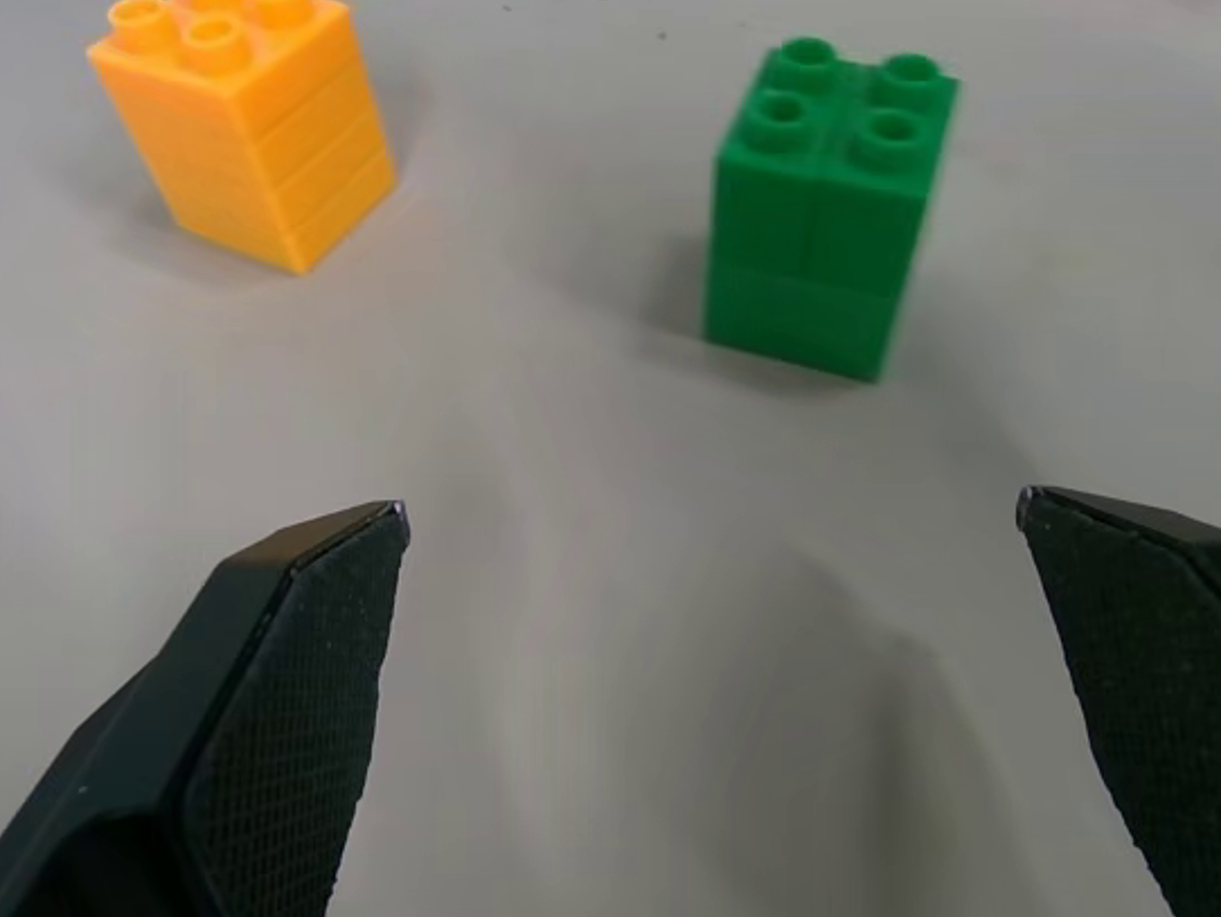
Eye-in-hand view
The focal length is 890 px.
what depth is the green cube at <830, 208> at
Answer in cm. Tell me briefly.
Depth: 13.2 cm.
the green cube at <830, 208>, width
Answer in cm. Tell me briefly.
About 3.2 cm across.
Quick one: depth of the yellow cube at <246, 131>? Answer in cm. Tell me briefly.
Maybe 15.1 cm.
